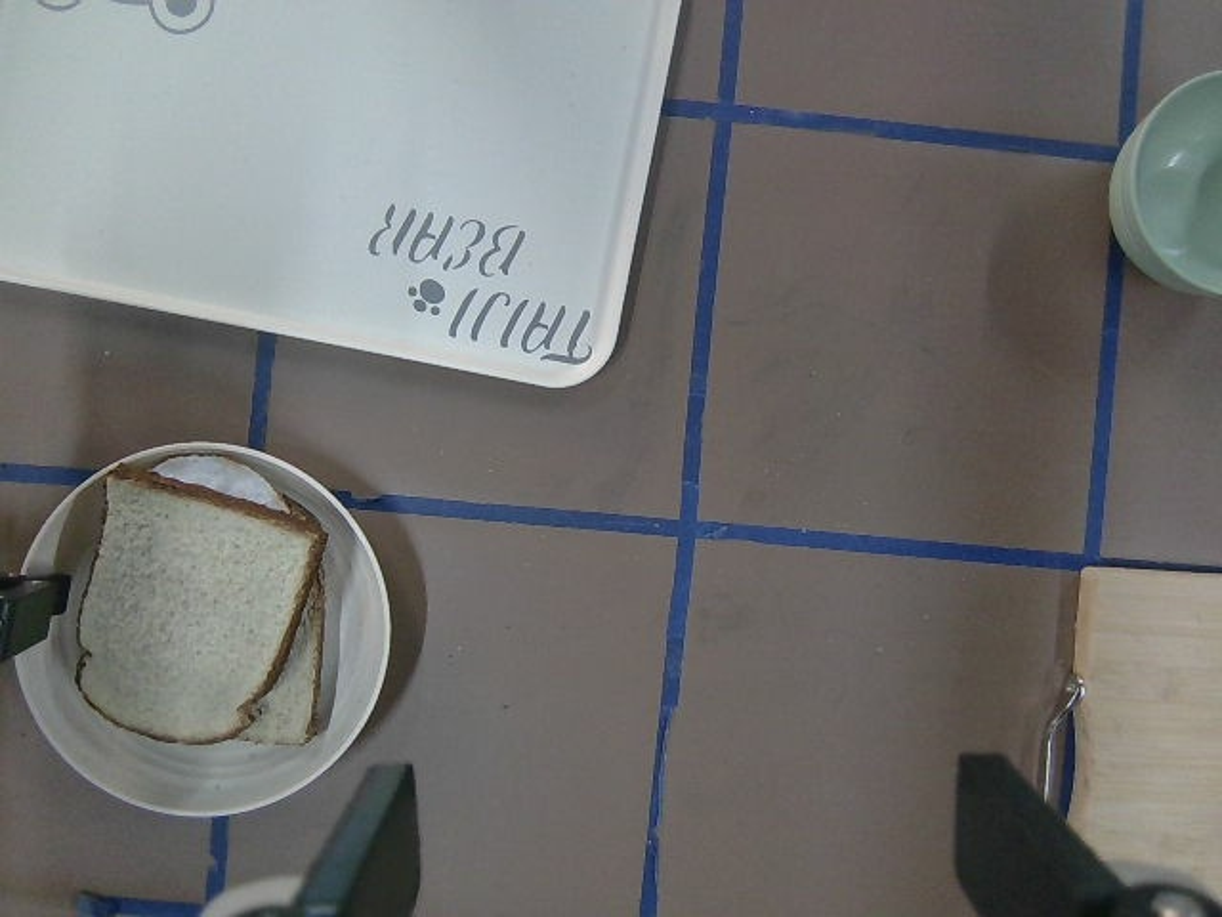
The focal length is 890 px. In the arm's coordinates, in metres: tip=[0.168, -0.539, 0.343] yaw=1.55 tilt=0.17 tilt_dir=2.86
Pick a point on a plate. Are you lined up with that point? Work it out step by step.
Plate: at (226, 778)
Spot straight below the gripper: (612, 595)
Offset right in the image ~ -0.214 m
Offset up in the image ~ -0.095 m
Image right, in the arm's axes = (cos(yaw), sin(yaw)) = (cos(1.55), sin(1.55)) = (0.021, 1.000)
Image up, in the arm's axes = (-sin(yaw), cos(yaw)) = (-1.000, 0.021)
Move = offset right * image right + offset up * image up = -0.214 * (0.021, 1.000) + (-0.095) * (-1.000, 0.021) = (0.091, -0.216) m
Target = tip + move = (0.168, -0.539) + (0.091, -0.216) = (0.259, -0.755) m
Distance to move = sqrt(0.091**2 + (-0.216)**2) = 0.234 m
Lined up (within 0.02 m)? 0.234 >= 0.02, so no
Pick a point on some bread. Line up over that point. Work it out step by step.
Bread: at (201, 581)
Spot straight below the gripper: (612, 595)
Offset right in the image ~ -0.210 m
Offset up in the image ~ 0.016 m
Image right, in the arm's axes = (cos(yaw), sin(yaw)) = (cos(1.55), sin(1.55)) = (0.021, 1.000)
Image up, in the arm's axes = (-sin(yaw), cos(yaw)) = (-1.000, 0.021)
Move = offset right * image right + offset up * image up = -0.210 * (0.021, 1.000) + 0.016 * (-1.000, 0.021) = (-0.020, -0.210) m
Target = tip + move = (0.168, -0.539) + (-0.020, -0.210) = (0.148, -0.749) m
Distance to move = sqrt((-0.020)**2 + (-0.210)**2) = 0.211 m
Already lined up (within 0.02 m)? 0.211 >= 0.02, so no
